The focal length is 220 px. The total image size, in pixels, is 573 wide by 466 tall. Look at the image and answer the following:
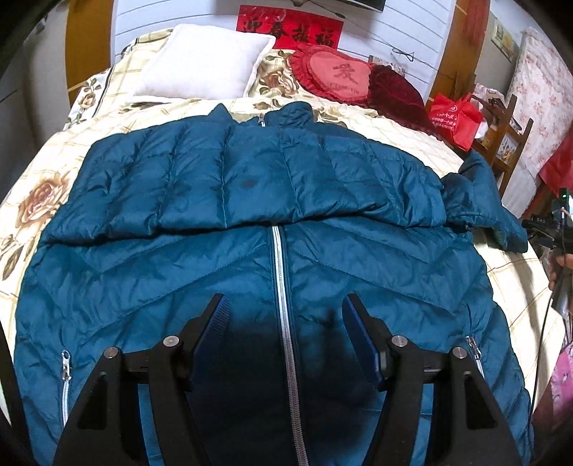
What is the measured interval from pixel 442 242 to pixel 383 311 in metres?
0.134

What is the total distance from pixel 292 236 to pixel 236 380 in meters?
0.121

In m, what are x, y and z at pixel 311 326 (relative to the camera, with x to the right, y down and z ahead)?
(0.016, 0.058, 0.140)

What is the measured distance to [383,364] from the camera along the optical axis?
0.204 feet

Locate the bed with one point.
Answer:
(401, 125)

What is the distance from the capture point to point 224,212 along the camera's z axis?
0.569 ft

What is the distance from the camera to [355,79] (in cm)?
76.7

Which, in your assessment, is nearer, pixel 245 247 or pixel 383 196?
pixel 245 247

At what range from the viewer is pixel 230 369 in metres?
0.111

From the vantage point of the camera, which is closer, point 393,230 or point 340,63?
point 393,230

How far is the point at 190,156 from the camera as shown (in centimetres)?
20.6

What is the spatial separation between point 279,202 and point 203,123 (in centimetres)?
17.8

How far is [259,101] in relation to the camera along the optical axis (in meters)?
0.486

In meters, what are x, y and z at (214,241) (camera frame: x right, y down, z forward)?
(-0.057, 0.001, 0.168)

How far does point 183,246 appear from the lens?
0.162 m

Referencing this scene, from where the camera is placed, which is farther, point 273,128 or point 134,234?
point 273,128

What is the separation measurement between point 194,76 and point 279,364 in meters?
0.715

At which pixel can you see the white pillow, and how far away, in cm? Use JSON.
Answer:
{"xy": [201, 61], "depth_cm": 46.7}

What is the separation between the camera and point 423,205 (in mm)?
229

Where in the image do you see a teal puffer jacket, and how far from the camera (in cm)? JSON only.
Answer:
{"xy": [251, 251], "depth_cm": 17.0}
